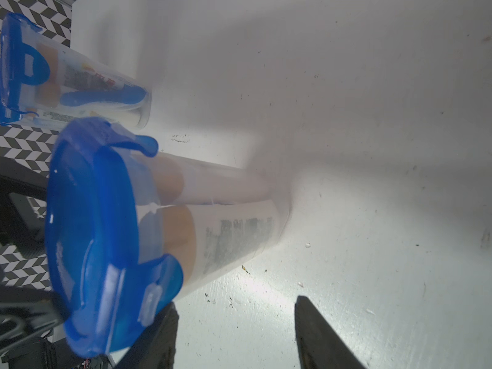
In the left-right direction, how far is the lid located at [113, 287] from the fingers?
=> 35 millimeters left
